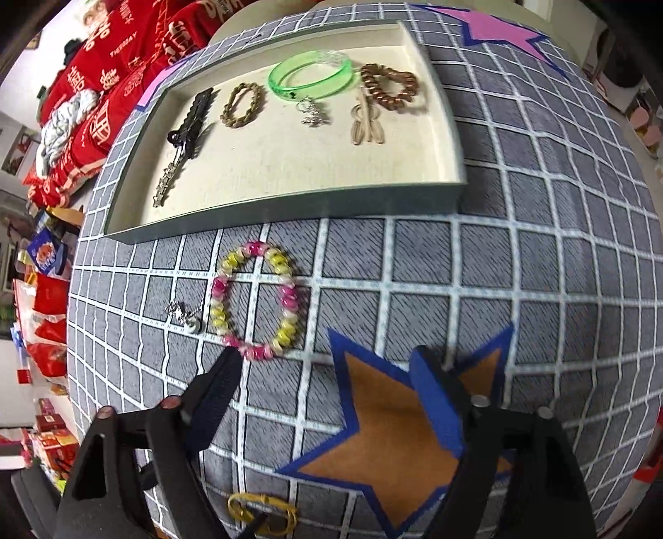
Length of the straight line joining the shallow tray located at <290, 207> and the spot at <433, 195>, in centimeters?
7.7
